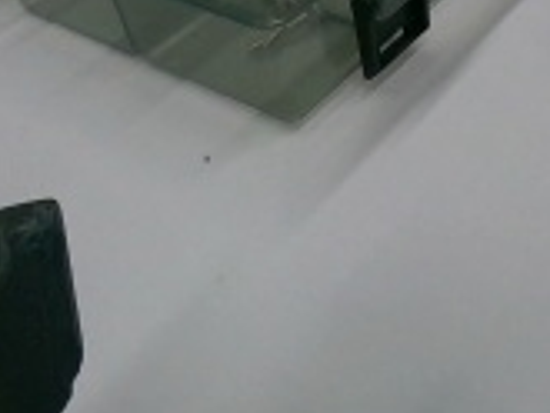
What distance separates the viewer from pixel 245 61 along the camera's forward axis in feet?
0.640

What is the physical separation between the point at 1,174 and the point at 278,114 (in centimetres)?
7.8

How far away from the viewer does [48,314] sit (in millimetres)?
87

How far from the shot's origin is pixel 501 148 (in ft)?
0.592

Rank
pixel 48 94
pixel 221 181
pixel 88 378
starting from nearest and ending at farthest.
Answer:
1. pixel 88 378
2. pixel 221 181
3. pixel 48 94

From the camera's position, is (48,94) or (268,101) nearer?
(268,101)

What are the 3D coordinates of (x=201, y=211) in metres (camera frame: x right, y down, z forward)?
(-0.018, 0.002, 0.184)

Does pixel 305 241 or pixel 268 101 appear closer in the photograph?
pixel 305 241

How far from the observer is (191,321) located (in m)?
0.161

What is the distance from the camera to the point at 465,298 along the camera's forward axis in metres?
0.152

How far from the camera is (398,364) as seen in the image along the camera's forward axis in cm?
14.4

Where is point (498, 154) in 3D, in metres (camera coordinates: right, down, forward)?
(0.057, -0.013, 0.179)

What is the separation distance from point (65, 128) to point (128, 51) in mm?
35

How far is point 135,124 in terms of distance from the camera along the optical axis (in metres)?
0.213

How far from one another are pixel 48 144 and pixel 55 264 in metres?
0.133

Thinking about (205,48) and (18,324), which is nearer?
(18,324)

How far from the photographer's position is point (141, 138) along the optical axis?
0.209m

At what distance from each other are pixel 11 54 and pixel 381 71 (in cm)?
12.3

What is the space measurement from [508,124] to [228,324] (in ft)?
0.294

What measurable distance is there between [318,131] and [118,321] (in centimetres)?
7.3

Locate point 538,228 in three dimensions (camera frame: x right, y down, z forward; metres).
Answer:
(0.061, 0.005, 0.161)

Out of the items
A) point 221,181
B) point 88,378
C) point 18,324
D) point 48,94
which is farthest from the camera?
point 48,94

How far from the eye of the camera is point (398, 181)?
17.9 cm
